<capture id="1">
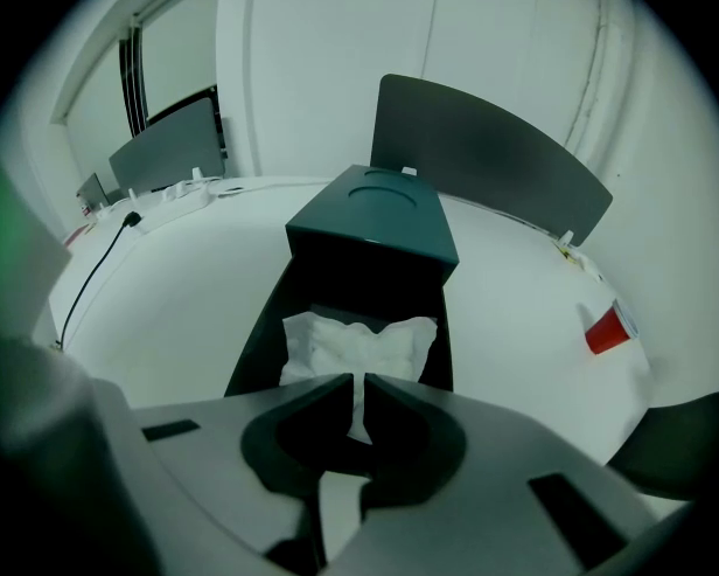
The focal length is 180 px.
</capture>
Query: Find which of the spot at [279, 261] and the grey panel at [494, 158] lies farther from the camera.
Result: the grey panel at [494, 158]
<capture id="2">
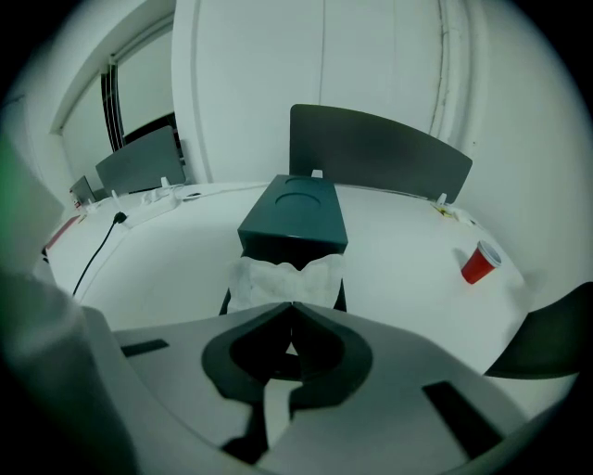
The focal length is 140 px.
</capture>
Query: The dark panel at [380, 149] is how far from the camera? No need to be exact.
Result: 38 cm
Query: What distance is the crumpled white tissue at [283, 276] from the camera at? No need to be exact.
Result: 13 cm
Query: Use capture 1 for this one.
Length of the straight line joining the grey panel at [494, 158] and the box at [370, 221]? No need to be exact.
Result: 42 cm
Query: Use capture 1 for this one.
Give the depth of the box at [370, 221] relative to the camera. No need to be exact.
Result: 16 cm
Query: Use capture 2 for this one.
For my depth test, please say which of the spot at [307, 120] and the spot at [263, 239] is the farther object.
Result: the spot at [307, 120]
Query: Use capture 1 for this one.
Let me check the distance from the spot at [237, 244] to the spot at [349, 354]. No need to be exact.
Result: 24 cm
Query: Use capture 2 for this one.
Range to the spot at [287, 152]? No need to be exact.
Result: 50 cm
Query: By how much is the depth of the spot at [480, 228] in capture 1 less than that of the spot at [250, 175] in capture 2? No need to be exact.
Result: 23 cm
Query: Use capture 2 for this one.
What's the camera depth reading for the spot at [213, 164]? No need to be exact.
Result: 52 cm
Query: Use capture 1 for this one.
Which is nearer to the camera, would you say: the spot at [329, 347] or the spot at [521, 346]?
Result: the spot at [329, 347]
